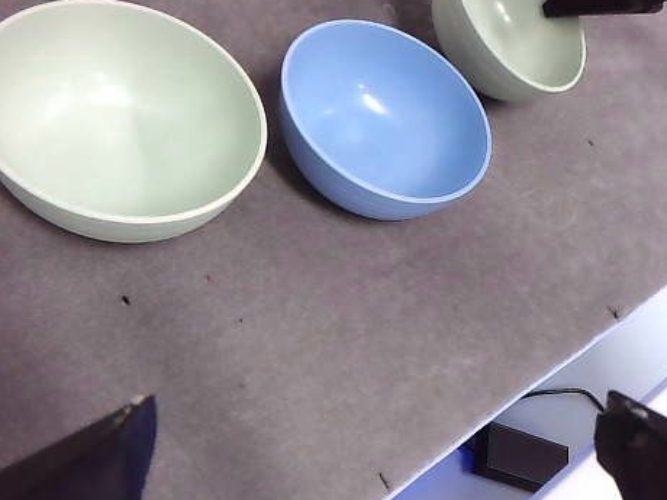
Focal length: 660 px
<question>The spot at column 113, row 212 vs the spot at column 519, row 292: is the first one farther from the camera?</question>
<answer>no</answer>
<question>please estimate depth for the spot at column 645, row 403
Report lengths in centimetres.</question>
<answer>44.1 cm</answer>
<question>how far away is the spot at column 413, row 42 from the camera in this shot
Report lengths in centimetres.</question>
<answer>44.1 cm</answer>
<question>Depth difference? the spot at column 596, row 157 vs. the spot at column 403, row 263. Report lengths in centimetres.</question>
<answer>12.8 cm</answer>
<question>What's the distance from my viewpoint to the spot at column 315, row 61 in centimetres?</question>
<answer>41.6 cm</answer>
